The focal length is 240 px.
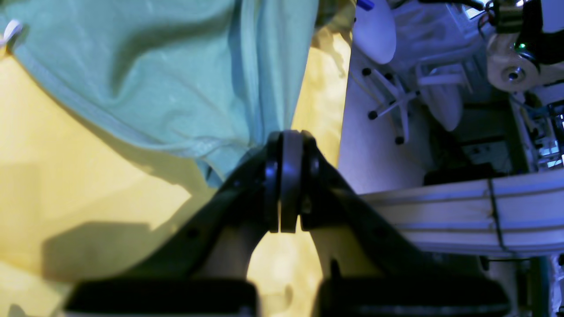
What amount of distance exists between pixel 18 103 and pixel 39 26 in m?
0.044

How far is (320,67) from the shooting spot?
11.26 inches

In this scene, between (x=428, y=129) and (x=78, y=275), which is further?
(x=428, y=129)

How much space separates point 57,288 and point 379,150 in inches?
87.28

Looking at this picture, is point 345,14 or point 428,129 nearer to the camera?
point 345,14

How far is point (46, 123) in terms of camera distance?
11.8 cm

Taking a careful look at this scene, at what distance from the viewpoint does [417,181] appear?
8.111 feet

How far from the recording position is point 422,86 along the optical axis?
199.3cm

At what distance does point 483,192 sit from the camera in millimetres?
218

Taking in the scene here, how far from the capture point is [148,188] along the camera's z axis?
0.461 ft

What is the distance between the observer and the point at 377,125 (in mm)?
2176

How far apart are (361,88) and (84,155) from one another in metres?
2.257

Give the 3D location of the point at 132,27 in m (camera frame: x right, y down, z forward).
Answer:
(-0.096, -0.084, 0.148)

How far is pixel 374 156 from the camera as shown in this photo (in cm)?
204.7

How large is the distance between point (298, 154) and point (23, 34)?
0.501ft

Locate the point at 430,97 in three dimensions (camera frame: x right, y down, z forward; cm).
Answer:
(123.3, -54.5, 204.3)
